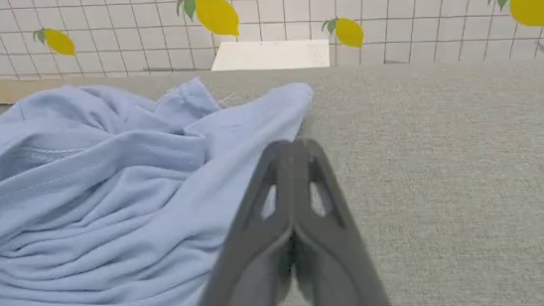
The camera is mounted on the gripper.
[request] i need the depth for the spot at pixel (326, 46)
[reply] About 865 mm
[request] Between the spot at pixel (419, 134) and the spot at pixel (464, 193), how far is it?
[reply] About 59 mm
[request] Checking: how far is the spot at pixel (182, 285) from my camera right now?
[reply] About 230 mm
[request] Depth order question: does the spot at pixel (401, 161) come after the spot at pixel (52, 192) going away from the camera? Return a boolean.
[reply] True
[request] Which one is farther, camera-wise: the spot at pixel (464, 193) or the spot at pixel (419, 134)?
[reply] The spot at pixel (419, 134)
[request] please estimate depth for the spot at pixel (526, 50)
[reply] About 857 mm
